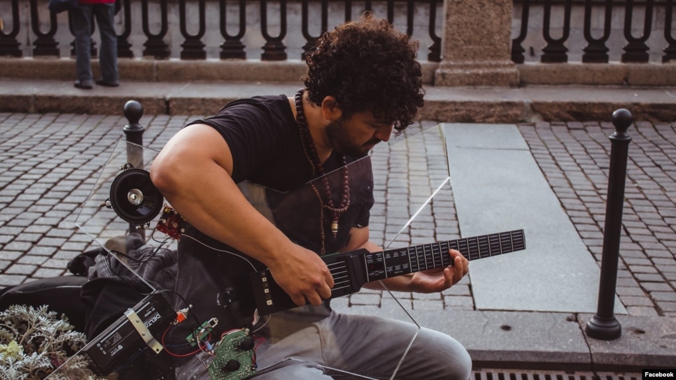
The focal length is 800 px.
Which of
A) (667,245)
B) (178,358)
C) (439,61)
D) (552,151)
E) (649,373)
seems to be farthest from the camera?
(439,61)

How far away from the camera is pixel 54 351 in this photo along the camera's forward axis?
242 cm

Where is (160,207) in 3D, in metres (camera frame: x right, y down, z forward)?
(-0.51, 0.05, 2.29)

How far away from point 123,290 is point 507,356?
6.67 ft

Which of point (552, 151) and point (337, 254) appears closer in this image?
point (337, 254)

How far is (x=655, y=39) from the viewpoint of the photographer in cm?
1631

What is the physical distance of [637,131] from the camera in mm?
7547

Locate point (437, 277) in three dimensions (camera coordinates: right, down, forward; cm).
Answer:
(33, 29, 263)

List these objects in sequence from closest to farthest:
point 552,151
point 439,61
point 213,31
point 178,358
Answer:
point 178,358, point 552,151, point 439,61, point 213,31

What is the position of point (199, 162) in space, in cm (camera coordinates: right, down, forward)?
(-38, -7, 217)

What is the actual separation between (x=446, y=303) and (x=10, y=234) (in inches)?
109

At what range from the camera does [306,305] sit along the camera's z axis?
2383 millimetres

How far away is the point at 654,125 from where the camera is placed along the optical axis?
305 inches

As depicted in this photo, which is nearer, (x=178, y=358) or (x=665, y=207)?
(x=178, y=358)

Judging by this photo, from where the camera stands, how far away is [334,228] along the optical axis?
2432mm

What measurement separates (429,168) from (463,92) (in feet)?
19.3

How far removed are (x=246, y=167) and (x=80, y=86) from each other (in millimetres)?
6603

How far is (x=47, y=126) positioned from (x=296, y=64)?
2.77m

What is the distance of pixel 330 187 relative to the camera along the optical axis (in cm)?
239

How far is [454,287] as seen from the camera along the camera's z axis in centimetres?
446

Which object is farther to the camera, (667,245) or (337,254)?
(667,245)

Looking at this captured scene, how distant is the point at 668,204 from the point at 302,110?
13.4ft

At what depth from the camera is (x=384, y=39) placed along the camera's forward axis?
230 cm
